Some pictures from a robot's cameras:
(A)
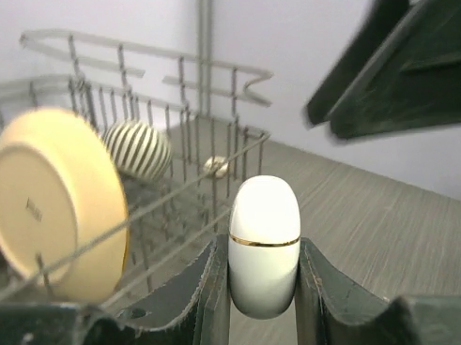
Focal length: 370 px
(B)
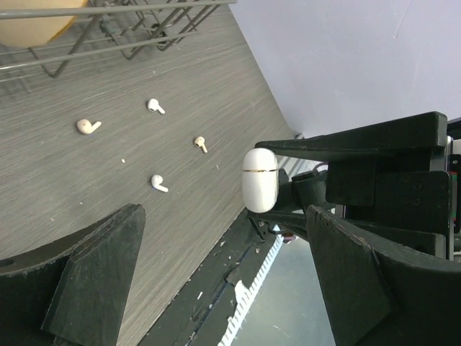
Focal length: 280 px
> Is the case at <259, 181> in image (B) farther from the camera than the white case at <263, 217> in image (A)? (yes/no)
yes
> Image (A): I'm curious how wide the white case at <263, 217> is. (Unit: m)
about 0.022 m
